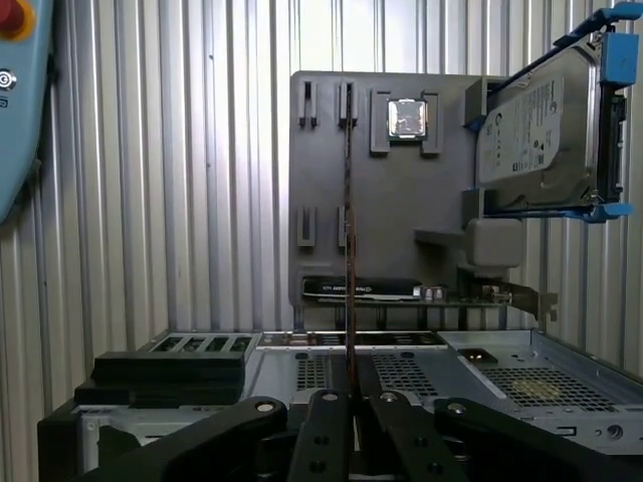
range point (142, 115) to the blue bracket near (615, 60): 35.3 cm.
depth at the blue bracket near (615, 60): 21.3 cm.
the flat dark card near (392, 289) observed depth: 29.7 cm.
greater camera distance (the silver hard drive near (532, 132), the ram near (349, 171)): The ram.
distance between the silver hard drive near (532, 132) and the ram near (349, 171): 14.6 cm.
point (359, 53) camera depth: 36.1 cm.
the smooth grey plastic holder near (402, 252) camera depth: 36.6 cm.
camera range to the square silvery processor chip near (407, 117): 34.8 cm.
